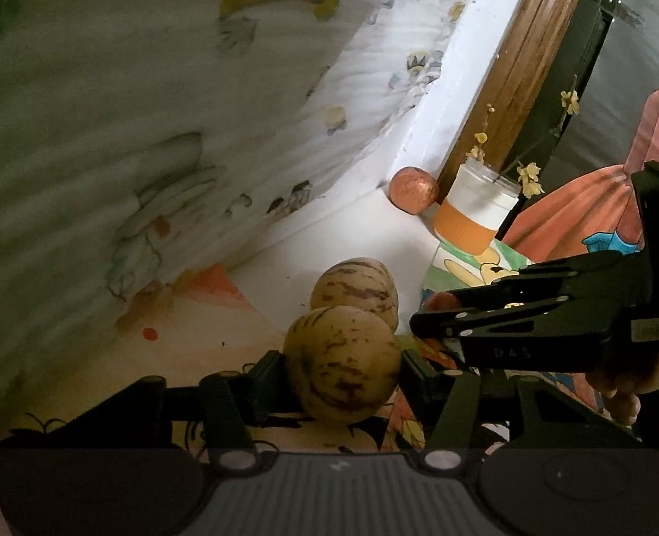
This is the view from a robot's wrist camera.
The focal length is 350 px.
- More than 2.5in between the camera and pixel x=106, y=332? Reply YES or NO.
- YES
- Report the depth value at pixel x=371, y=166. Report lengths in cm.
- About 40.7cm
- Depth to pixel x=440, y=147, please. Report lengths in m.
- About 0.486m
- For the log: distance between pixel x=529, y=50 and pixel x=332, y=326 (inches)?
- About 19.5in
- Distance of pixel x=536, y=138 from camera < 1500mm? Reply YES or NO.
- YES
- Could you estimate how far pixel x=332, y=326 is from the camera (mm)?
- About 138mm
